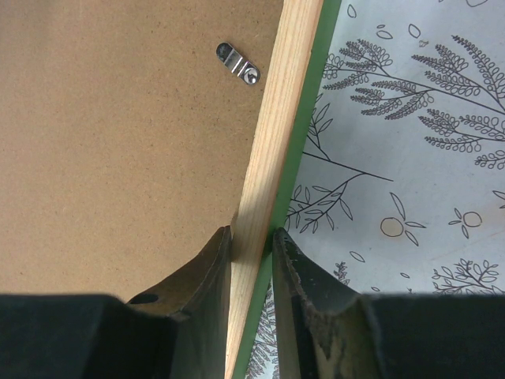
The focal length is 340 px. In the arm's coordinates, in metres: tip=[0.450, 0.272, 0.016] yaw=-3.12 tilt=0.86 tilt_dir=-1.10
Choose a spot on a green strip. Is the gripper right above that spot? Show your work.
Green strip: pixel (261, 283)
Going straight down, the gripper lands at: (252, 235)
Gap right in the image ~ 0.001 m
Gap up in the image ~ -0.024 m
Image right, in the arm's axes = (cos(yaw), sin(yaw)) = (cos(-3.12), sin(-3.12)) = (-1.000, -0.022)
Image up, in the arm's axes = (-sin(yaw), cos(yaw)) = (0.022, -1.000)
Move = gap right * image right + gap up * image up = 0.001 * (-1.000, -0.022) + (-0.024) * (0.022, -1.000) = (-0.002, 0.024) m
New position = tip + move = (0.450, 0.272) + (-0.002, 0.024) = (0.448, 0.296) m
Length of the move = sqrt((-0.002)**2 + 0.024**2) = 0.024 m
Lined up (within 0.02 m)? 0.024 >= 0.02, so no
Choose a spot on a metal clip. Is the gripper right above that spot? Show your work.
Metal clip: pixel (235, 62)
Going straight down, the gripper lands at: (252, 235)
Gap right in the image ~ -0.007 m
Gap up in the image ~ 0.073 m
Image right, in the arm's axes = (cos(yaw), sin(yaw)) = (cos(-3.12), sin(-3.12)) = (-1.000, -0.022)
Image up, in the arm's axes = (-sin(yaw), cos(yaw)) = (0.022, -1.000)
Move = gap right * image right + gap up * image up = -0.007 * (-1.000, -0.022) + 0.073 * (0.022, -1.000) = (0.009, -0.073) m
New position = tip + move = (0.450, 0.272) + (0.009, -0.073) = (0.459, 0.199) m
Length of the move = sqrt(0.009**2 + (-0.073)**2) = 0.074 m
Lined up (within 0.02 m)? 0.074 >= 0.02, so no
